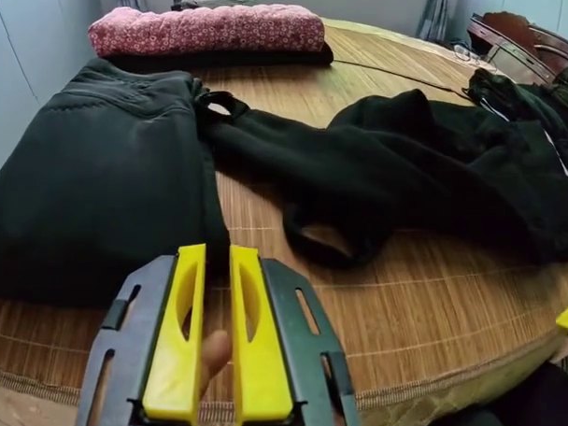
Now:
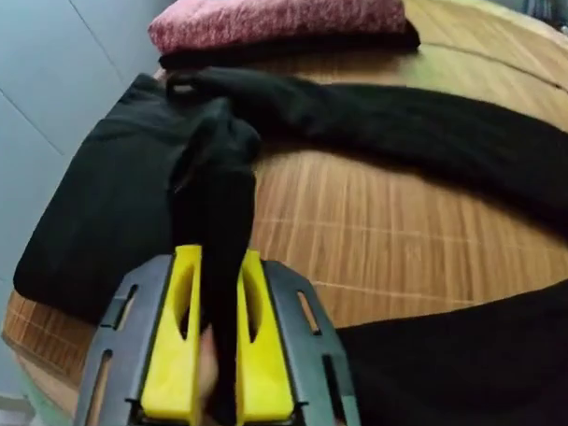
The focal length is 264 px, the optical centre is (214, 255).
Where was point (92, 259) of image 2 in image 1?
[72, 220]
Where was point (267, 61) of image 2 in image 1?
[200, 69]
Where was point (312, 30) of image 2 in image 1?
[244, 45]
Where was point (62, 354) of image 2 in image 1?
[23, 359]
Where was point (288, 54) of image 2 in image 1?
[219, 65]
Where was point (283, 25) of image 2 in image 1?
[219, 38]
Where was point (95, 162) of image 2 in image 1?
[60, 129]
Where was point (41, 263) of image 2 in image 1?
out of view
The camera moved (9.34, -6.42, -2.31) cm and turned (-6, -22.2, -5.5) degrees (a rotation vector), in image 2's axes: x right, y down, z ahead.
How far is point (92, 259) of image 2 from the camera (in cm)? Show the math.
In image 1: (72, 220)
Lens distortion: too large to triangulate
Depth ≈ 25.4 cm
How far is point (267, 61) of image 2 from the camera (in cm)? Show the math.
In image 1: (200, 69)
Lens distortion: too large to triangulate
Depth ≈ 48.6 cm
